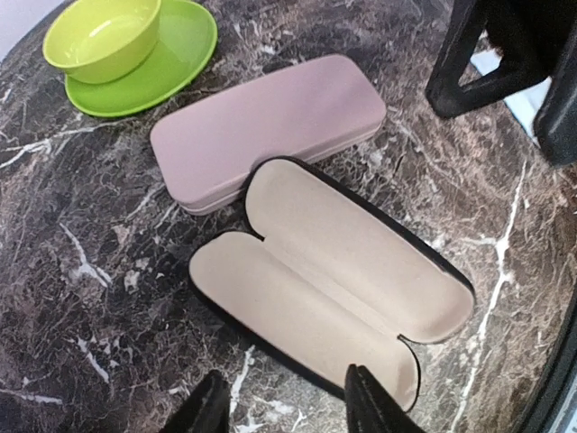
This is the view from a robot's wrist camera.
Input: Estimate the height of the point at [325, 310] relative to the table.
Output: about 2.4 cm
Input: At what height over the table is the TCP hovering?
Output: about 10.4 cm
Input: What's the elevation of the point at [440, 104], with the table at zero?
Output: about 11.8 cm
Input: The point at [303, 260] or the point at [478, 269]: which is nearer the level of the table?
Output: the point at [478, 269]
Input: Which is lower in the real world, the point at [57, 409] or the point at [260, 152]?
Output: the point at [57, 409]
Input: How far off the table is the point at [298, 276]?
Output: about 2.2 cm
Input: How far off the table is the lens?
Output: about 20.7 cm
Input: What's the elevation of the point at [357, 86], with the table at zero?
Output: about 3.1 cm
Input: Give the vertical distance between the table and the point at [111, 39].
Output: about 1.7 cm
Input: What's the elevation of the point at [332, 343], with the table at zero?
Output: about 2.7 cm
